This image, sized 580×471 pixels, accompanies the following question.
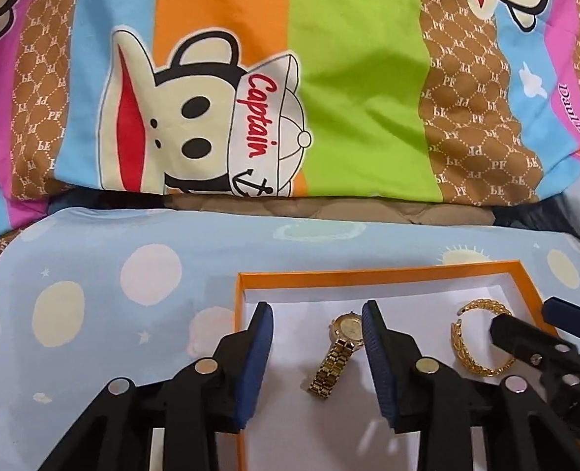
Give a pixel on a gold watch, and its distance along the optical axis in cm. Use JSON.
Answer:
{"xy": [338, 356], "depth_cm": 15.6}

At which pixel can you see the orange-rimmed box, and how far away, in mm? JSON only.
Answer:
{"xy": [380, 272], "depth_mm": 172}

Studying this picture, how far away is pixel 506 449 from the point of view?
42 mm

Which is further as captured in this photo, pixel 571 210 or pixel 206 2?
pixel 571 210

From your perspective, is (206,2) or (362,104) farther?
(362,104)

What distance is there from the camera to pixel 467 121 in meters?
0.286

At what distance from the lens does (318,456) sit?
124mm

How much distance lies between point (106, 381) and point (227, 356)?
0.372ft

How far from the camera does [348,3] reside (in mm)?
233

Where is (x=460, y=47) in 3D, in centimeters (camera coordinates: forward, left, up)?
(25.7, -19.0, 21.6)

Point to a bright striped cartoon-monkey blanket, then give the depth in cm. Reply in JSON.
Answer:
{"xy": [316, 58], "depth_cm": 25.1}

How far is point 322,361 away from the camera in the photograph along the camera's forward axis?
16.0cm

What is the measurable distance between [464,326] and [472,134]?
213mm

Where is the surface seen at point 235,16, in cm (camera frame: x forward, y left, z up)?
(22.5, 5.5, 20.1)

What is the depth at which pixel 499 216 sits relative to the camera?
0.335 meters

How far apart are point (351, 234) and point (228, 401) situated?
178 mm

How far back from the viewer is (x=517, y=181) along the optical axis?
266 millimetres

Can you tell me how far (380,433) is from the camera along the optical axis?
0.432 feet

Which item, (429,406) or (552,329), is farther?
(552,329)

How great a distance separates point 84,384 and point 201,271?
111mm
